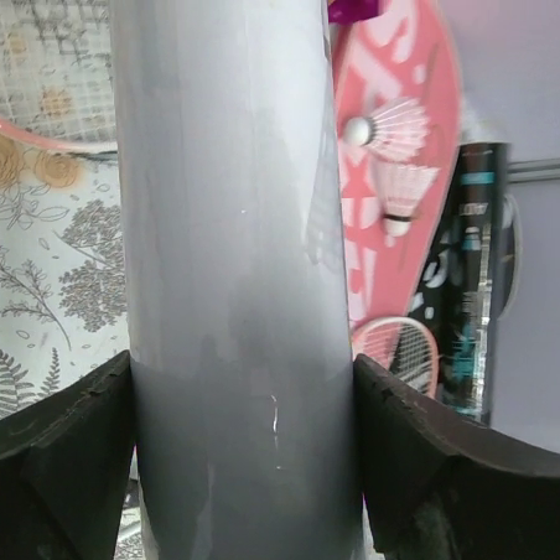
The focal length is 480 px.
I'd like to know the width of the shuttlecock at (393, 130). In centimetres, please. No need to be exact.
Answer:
7 centimetres, roughly.
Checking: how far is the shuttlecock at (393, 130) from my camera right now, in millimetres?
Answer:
Looks like 466 millimetres.
